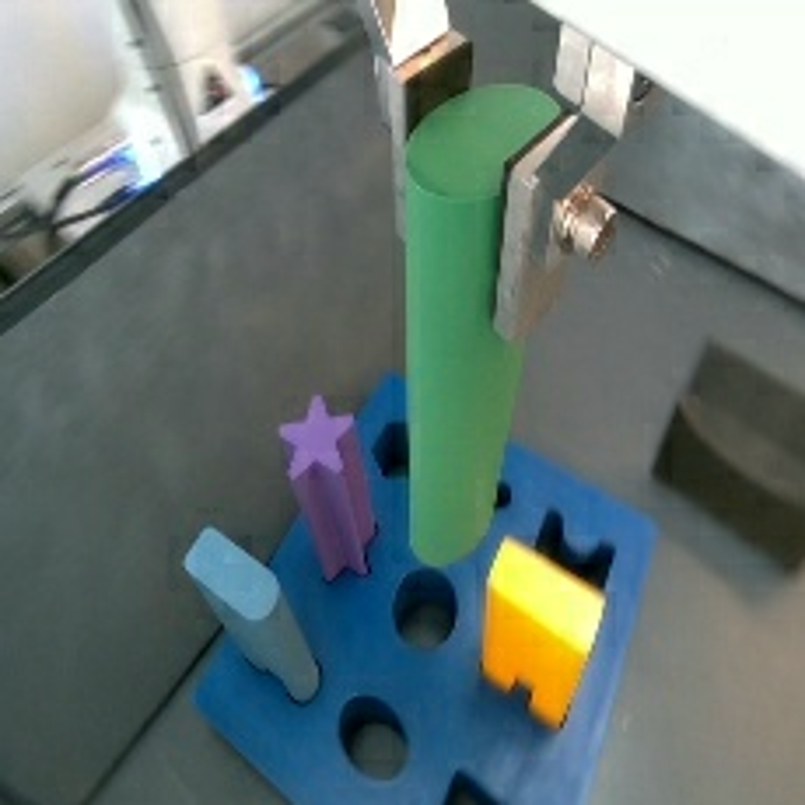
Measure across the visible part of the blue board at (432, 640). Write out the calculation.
Physical size ≈ 23.0 cm
Endpoints: (277, 553), (603, 737)
Apparent size = √((603 − 277)² + (737 − 553)²) = 374 px
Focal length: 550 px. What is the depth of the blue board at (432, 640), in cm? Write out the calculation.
Depth = focal length × physical size ÷ apparent size = 550 × 23.0 ÷ 374 = 33.8 cm
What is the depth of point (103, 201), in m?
0.60
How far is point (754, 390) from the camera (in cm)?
47.0
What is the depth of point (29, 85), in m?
0.71
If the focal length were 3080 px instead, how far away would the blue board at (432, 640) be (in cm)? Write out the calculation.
Depth = focal length × physical size ÷ apparent size = 3080 × 23.0 ÷ 374 = 189.4 cm
